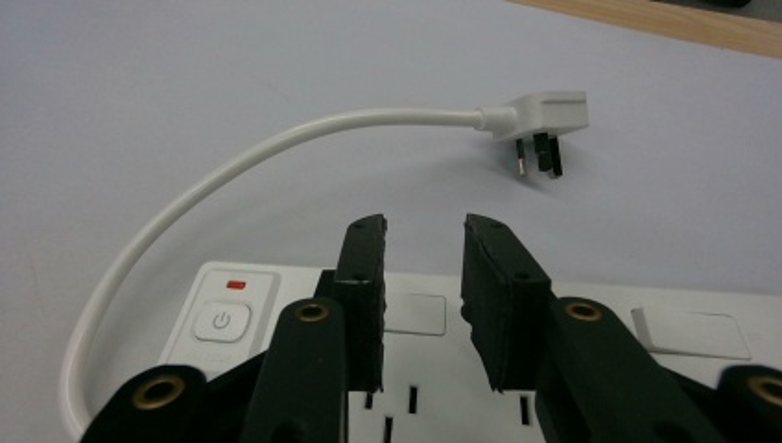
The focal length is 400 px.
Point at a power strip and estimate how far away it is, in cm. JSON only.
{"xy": [436, 405], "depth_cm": 11.3}
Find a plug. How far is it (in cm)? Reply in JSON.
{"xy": [541, 115], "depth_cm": 16.9}
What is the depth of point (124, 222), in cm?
19.6
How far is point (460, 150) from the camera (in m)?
0.211
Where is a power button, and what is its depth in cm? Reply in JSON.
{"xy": [224, 318], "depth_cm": 13.2}
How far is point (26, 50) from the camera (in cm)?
31.4
